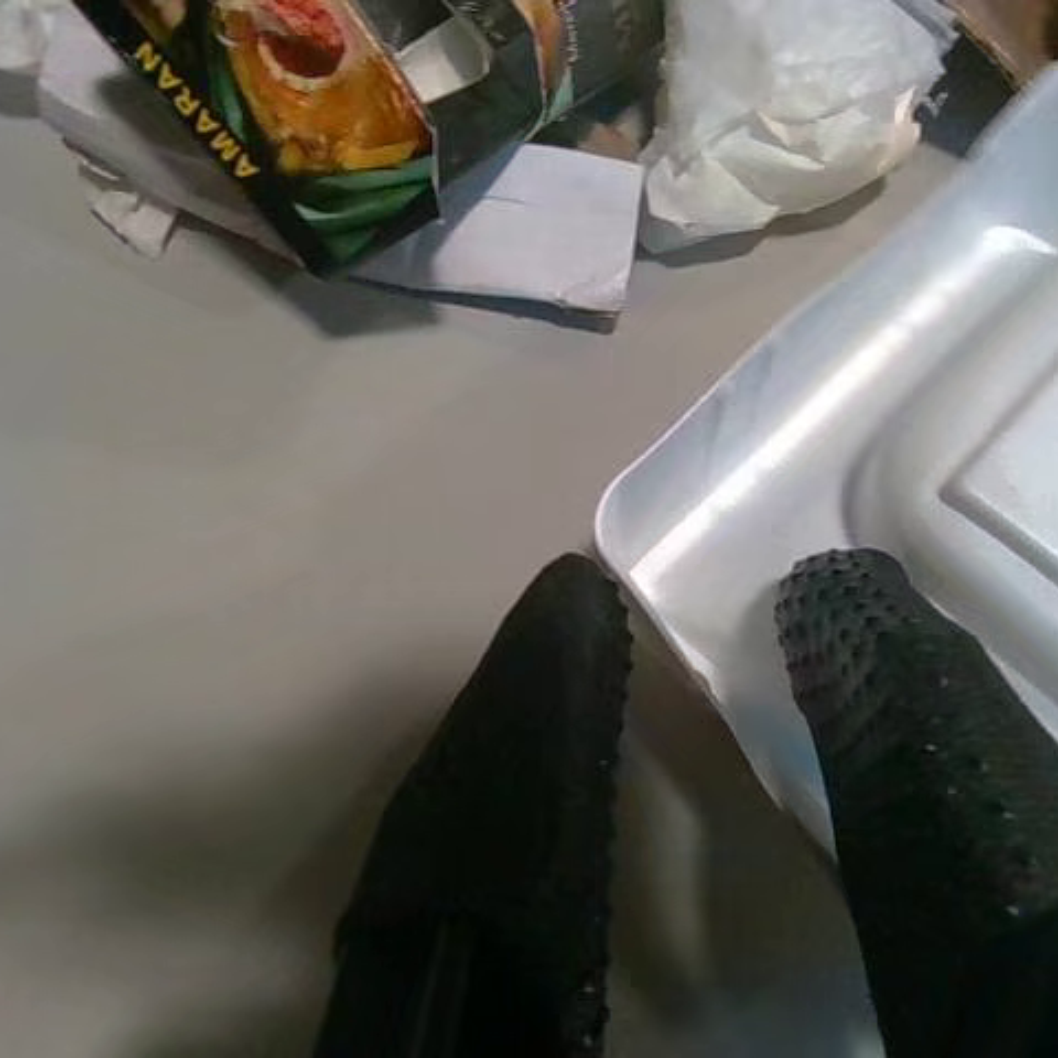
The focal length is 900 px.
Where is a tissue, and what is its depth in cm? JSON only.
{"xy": [790, 100], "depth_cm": 15.3}
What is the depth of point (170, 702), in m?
0.126
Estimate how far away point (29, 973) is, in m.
0.110
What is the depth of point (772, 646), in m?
0.120
